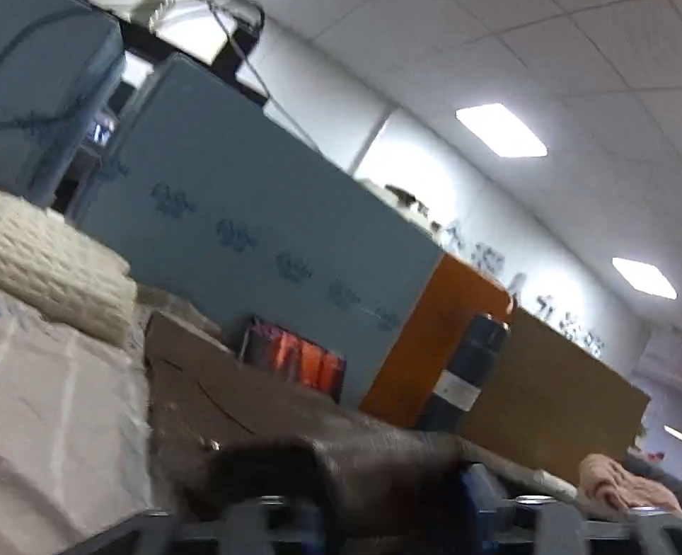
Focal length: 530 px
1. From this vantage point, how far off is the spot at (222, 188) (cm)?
57.3 centimetres
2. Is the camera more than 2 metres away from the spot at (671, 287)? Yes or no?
yes
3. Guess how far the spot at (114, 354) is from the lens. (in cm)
36.9 centimetres
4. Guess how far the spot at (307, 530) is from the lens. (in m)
0.085 metres
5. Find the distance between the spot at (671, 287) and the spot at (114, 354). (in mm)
5291 millimetres
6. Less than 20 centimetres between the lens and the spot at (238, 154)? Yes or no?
no
